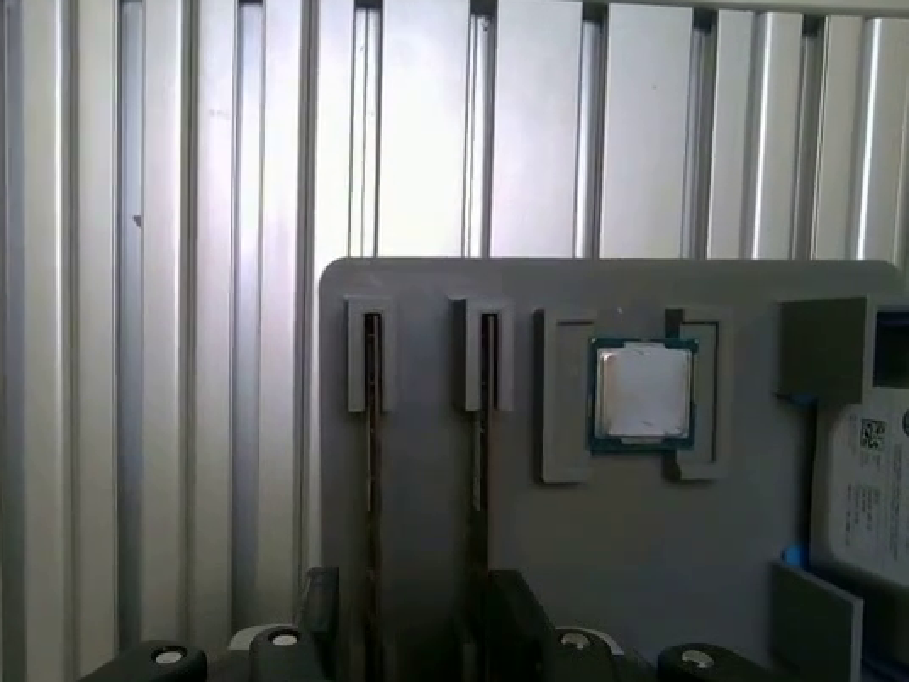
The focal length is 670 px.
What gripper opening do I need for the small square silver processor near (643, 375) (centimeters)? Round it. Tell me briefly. The small square silver processor near (643, 375) is approximately 3 centimeters in width.
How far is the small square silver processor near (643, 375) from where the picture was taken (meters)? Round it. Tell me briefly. The z-distance from the camera to the small square silver processor near (643, 375) is 0.22 meters.
